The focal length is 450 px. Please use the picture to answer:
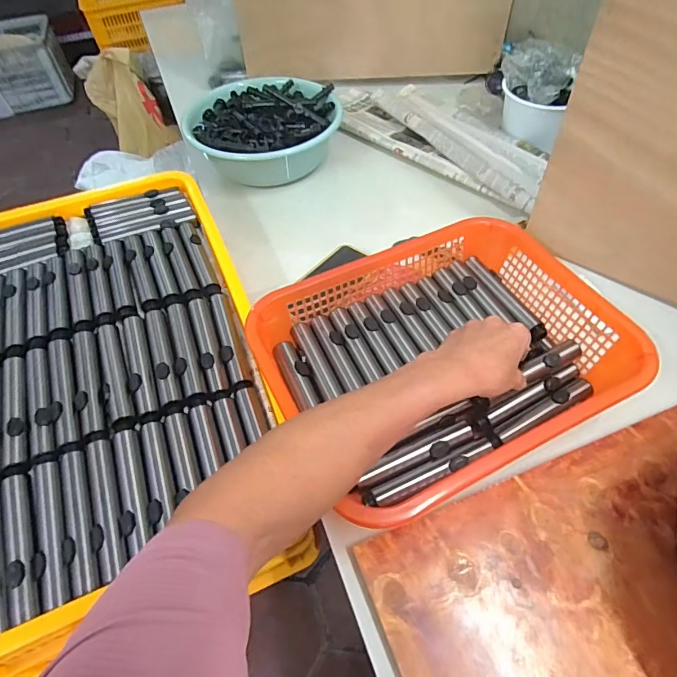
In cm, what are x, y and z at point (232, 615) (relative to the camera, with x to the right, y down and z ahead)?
(-6.0, 15.7, 25.3)

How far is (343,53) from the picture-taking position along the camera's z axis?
3.458 ft

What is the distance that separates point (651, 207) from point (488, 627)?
0.536 meters

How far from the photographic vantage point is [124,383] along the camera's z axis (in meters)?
0.514

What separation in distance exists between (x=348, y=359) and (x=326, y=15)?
888 millimetres

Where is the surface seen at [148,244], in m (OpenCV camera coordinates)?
(-0.277, -0.138, 0.654)

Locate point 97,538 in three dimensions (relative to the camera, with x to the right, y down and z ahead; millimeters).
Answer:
(-229, 189, 426)

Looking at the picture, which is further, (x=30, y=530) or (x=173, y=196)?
(x=173, y=196)

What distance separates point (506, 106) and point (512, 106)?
0.79 inches

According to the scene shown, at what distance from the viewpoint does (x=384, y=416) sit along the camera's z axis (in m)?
0.367

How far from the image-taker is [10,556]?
41.8 cm

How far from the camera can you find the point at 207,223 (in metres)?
0.683

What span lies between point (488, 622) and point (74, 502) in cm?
40.9

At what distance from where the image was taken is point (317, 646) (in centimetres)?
95.0

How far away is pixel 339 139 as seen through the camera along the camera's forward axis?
924mm

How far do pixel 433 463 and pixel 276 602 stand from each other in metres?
0.693

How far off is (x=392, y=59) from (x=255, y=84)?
0.356m

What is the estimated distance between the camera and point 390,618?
1.331 feet

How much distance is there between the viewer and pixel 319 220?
824 millimetres

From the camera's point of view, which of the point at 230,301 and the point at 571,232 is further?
the point at 571,232

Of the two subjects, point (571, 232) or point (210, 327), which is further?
point (571, 232)

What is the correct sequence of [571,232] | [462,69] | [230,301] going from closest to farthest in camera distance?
[230,301] < [571,232] < [462,69]

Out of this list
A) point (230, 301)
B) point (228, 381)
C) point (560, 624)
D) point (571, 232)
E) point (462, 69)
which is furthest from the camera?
point (462, 69)
